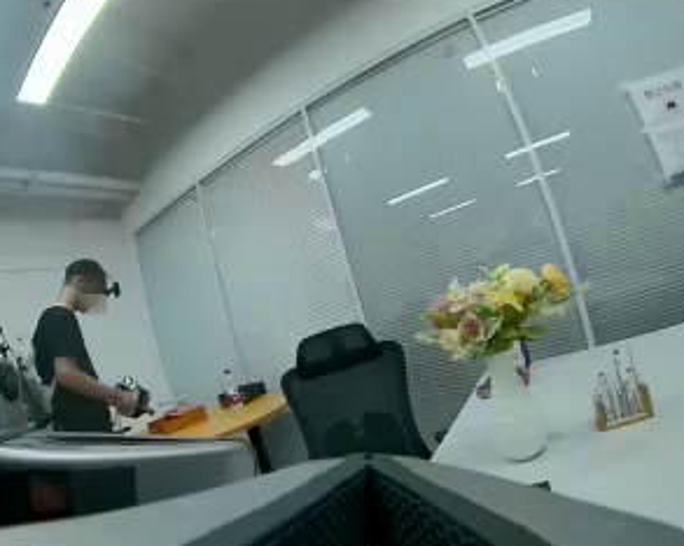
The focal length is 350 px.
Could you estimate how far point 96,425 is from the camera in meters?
1.412

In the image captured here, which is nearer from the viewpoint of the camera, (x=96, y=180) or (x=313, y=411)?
(x=313, y=411)

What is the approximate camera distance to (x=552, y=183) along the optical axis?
1426 mm

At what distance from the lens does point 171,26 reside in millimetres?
2336

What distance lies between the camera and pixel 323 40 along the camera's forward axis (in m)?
2.142

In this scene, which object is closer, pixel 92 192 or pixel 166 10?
pixel 166 10

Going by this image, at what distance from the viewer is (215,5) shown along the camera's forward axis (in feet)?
7.573

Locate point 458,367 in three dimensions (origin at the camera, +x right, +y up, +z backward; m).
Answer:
(0.594, -0.482, -1.690)

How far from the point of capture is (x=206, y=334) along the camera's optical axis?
291.3 cm

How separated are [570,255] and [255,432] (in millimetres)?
1929

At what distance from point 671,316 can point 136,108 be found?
4264 mm

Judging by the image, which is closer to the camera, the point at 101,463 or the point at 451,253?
the point at 101,463

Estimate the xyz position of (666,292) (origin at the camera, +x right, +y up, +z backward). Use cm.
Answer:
(138.5, -6.8, -115.6)

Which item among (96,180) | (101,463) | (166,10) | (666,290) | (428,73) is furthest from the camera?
(96,180)

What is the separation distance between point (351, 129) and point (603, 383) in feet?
6.147

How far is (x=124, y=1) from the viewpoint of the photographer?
196.2cm

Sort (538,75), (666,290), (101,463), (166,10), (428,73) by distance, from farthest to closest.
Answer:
(166,10) → (428,73) → (538,75) → (666,290) → (101,463)

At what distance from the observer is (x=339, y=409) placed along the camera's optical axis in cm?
135.9

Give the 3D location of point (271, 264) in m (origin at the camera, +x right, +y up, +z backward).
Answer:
(-0.488, 0.059, -2.435)

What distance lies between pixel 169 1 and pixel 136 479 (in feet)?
10.288

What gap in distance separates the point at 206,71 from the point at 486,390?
3179mm

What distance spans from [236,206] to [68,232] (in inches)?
81.55

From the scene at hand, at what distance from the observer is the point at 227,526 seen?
0.065 metres
